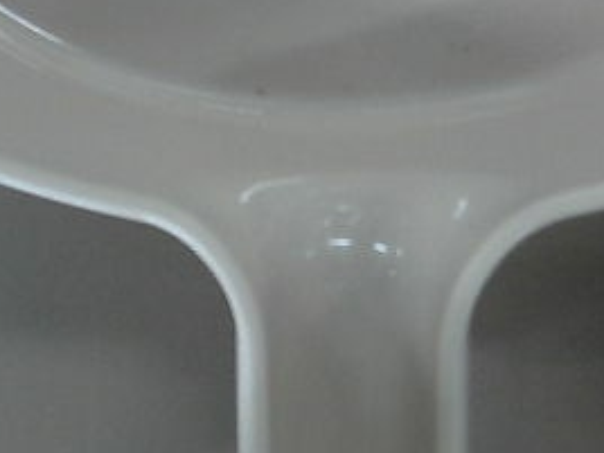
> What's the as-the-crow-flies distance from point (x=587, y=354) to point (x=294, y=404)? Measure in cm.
9.1 cm.
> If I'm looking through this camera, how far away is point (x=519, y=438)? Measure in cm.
21.7 cm.
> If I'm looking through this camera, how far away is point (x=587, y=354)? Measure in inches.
8.4 in.
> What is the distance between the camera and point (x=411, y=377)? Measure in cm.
14.2 cm.
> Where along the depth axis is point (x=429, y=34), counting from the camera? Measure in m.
0.190 m.
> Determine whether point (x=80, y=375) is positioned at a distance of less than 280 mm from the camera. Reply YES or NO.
YES.
